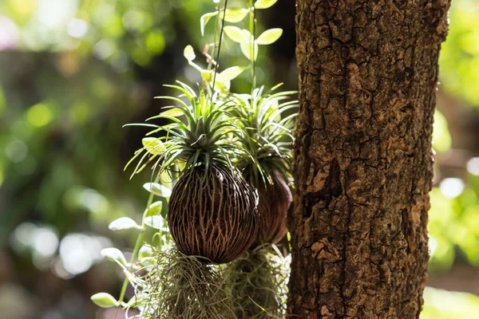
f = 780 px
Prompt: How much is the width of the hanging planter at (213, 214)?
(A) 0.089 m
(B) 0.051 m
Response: A

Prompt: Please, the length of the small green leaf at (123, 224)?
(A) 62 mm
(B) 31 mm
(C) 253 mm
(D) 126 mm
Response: B

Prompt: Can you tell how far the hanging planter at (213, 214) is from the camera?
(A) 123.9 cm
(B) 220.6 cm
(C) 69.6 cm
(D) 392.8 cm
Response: C

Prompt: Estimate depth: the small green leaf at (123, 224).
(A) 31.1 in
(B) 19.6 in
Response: A

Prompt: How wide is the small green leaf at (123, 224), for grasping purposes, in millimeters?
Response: 13 mm

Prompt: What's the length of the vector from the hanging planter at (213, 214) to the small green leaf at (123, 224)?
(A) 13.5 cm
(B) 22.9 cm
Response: A

